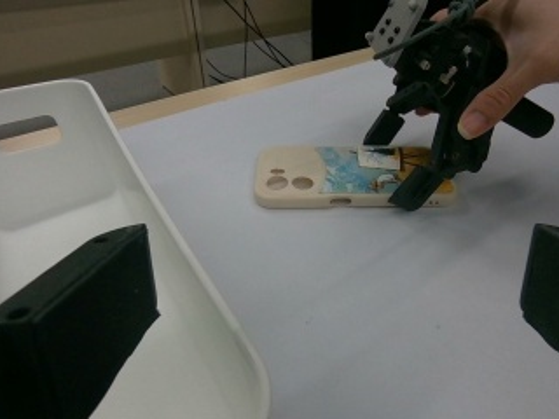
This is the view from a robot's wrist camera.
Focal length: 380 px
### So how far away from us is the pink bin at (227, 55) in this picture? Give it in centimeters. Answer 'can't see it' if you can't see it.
can't see it

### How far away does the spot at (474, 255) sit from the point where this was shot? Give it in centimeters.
26 cm

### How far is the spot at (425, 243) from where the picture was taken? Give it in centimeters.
27 cm

